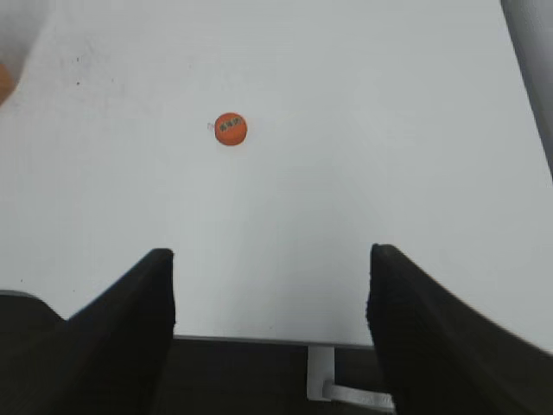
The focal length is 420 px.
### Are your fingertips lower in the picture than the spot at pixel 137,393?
No.

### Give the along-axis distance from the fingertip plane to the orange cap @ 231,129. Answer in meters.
0.265 meters.

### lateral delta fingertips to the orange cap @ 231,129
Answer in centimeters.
Left 3.3 centimeters.

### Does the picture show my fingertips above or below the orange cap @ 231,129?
Below.

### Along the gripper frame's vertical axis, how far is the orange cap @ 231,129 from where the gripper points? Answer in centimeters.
Down 3.1 centimeters.

